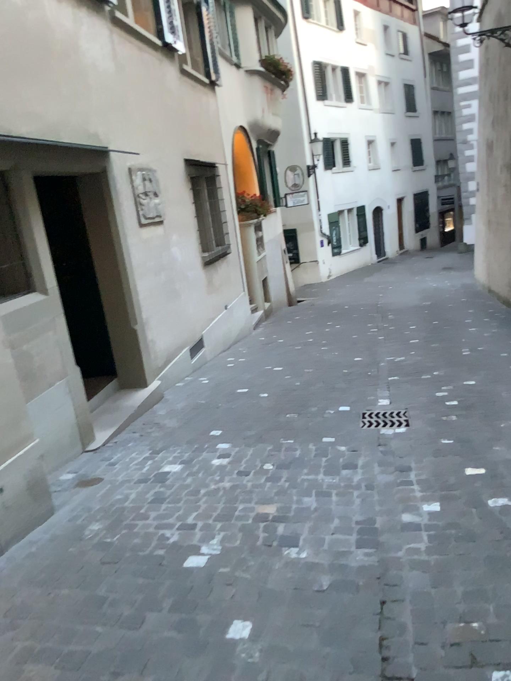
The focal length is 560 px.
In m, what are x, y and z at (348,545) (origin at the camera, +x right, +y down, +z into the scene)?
(0.43, 0.97, 2.58)

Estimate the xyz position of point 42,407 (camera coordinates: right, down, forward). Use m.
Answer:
(-1.45, 0.51, 3.87)

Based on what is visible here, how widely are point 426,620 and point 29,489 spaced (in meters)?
2.07

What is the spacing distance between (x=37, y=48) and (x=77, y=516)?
345 centimetres

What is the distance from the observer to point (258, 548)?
2.61m

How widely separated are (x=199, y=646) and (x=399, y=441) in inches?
89.1

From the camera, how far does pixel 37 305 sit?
3.90 meters

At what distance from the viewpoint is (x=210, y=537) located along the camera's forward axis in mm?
2738

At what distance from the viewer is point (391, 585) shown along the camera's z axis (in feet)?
7.37

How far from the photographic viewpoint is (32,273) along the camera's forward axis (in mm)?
3992

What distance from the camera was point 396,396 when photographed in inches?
193

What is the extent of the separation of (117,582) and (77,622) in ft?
0.90

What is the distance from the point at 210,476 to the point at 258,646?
164cm

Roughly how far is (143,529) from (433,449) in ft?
6.23

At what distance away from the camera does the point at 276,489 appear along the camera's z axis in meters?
3.25

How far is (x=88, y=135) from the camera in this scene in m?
4.86

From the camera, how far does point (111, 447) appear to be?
171 inches

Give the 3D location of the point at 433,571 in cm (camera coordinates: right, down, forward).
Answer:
(73, 97, 230)
